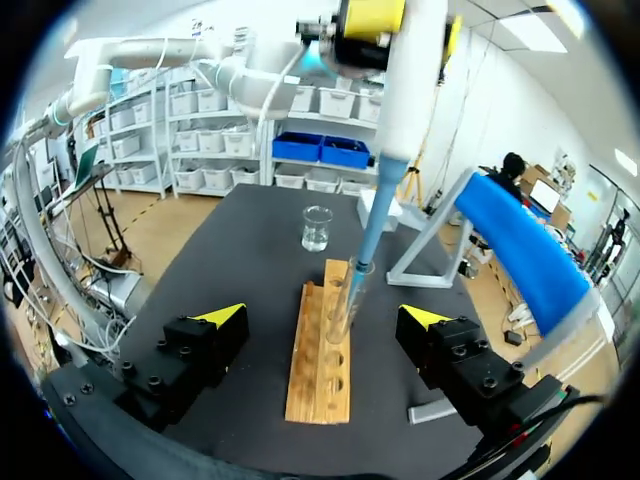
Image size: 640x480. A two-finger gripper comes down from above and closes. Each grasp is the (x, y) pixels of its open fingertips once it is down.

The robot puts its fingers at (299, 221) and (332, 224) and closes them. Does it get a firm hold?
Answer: Yes

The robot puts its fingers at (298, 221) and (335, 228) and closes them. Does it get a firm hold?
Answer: Yes

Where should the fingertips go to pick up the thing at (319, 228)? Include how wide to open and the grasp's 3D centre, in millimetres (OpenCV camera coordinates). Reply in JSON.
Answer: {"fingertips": [[297, 223], [334, 227]], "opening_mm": 83, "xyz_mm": [-18, -18, 470]}

